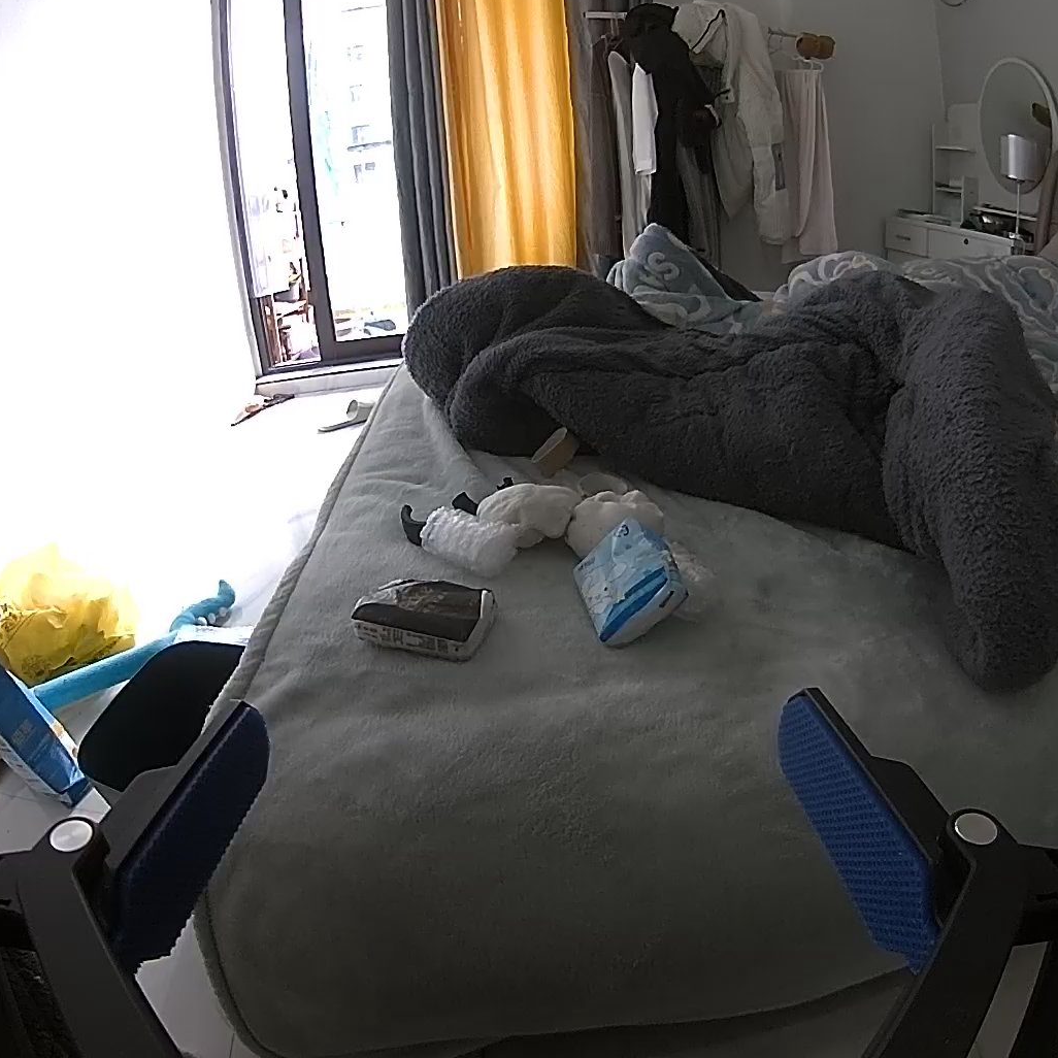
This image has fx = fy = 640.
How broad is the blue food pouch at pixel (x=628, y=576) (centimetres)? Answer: 6.0 centimetres
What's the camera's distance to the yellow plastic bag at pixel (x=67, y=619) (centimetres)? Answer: 95.8 centimetres
